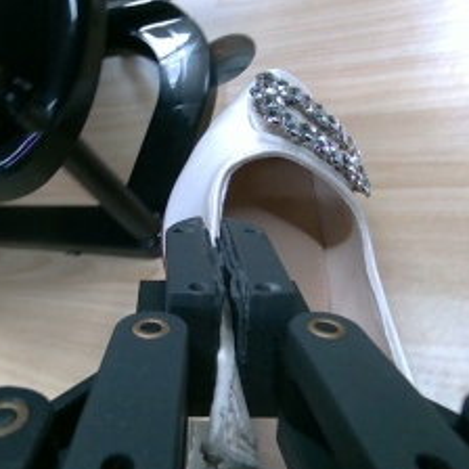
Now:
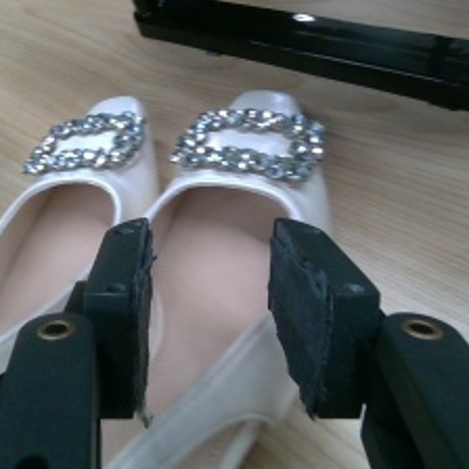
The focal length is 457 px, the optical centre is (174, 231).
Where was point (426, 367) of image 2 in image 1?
on the gripper
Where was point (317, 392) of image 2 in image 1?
on the gripper
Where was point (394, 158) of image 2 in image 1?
[47, 302]
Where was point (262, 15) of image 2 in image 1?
out of view
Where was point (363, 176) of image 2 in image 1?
[30, 322]
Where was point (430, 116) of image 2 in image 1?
[66, 263]
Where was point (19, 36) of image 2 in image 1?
out of view
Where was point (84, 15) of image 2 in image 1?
out of view
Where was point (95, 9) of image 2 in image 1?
out of view
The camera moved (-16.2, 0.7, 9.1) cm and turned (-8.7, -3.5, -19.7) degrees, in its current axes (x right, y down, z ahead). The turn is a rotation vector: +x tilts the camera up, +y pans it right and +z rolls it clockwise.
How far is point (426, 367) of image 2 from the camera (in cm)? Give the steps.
Same point in image 1: it moves with the camera, so can't triangulate
Depth: about 6.2 cm
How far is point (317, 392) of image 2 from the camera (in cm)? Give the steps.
Same point in image 1: it moves with the camera, so can't triangulate
Depth: about 7.9 cm
